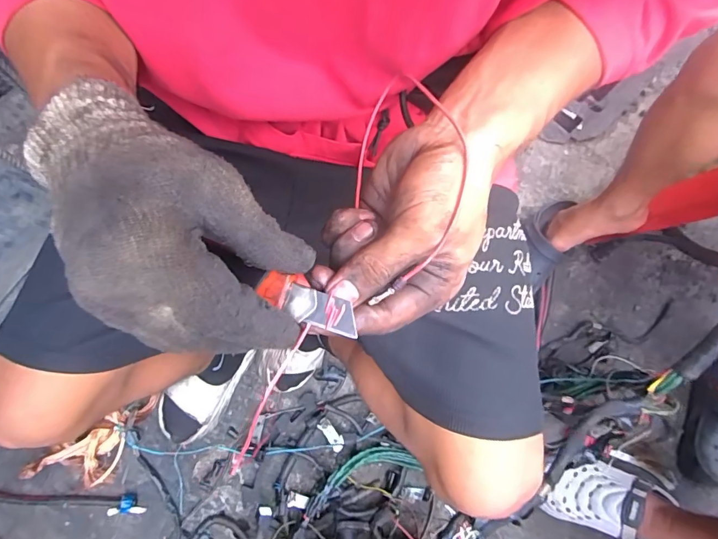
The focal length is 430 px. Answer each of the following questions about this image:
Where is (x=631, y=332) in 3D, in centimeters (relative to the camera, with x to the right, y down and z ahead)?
(55.9, 13.1, 94.7)

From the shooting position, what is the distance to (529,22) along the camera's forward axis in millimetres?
278

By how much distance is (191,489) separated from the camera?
29.96 inches

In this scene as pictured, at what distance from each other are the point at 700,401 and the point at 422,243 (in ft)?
3.110

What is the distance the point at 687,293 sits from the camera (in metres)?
0.976

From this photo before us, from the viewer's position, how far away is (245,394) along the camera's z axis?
0.814 m

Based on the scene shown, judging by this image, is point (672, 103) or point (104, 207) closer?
point (104, 207)

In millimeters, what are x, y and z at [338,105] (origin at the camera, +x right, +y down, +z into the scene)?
(-18, -132, 349)

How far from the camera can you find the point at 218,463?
0.770 meters

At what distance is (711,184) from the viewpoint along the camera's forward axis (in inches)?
28.44

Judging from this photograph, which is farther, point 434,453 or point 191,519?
point 191,519

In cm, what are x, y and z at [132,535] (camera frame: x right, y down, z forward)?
(-40.0, 46.7, 72.7)

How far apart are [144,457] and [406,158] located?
0.766m

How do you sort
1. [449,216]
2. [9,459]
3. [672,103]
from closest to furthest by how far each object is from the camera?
1. [449,216]
2. [672,103]
3. [9,459]

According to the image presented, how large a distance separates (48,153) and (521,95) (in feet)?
0.826

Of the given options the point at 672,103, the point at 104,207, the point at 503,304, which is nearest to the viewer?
the point at 104,207

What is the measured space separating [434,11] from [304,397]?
0.715 m

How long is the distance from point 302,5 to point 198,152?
4.95 inches

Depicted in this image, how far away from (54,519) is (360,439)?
21.81 inches

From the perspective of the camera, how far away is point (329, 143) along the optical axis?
0.400m

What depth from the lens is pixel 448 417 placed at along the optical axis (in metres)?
0.383

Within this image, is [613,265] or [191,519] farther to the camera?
[613,265]

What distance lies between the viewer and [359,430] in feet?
2.634
